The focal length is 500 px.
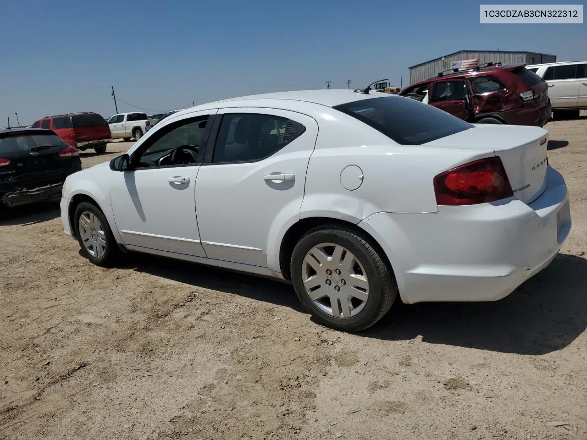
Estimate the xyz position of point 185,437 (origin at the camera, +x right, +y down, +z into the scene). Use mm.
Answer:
(-550, 1109, 2572)

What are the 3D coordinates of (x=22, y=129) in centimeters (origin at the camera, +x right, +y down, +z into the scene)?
(-475, -158, 884)

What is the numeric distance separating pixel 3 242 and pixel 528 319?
269 inches

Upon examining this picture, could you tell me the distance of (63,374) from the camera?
10.9ft

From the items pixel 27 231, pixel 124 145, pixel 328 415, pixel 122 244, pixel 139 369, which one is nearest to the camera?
pixel 328 415

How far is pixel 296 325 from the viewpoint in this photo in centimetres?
370

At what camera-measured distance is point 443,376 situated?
288cm

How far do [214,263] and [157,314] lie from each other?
2.05 feet

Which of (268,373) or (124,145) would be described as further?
(124,145)

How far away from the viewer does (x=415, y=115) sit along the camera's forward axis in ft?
12.5

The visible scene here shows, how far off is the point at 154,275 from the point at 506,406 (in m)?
3.61

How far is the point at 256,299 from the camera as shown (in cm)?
426

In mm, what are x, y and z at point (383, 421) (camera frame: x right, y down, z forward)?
(454, 1016, 2545)

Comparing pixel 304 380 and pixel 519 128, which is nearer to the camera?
pixel 304 380

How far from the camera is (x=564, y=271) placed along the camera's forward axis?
4.11 meters

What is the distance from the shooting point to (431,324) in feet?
11.5

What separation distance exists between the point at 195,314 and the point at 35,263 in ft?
9.63

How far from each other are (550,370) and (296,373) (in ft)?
4.73

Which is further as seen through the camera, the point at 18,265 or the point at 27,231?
the point at 27,231

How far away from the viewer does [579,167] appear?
8.35m

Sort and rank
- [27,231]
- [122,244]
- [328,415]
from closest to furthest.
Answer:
[328,415]
[122,244]
[27,231]

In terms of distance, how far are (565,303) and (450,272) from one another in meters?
1.22

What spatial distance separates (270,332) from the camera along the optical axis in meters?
3.64
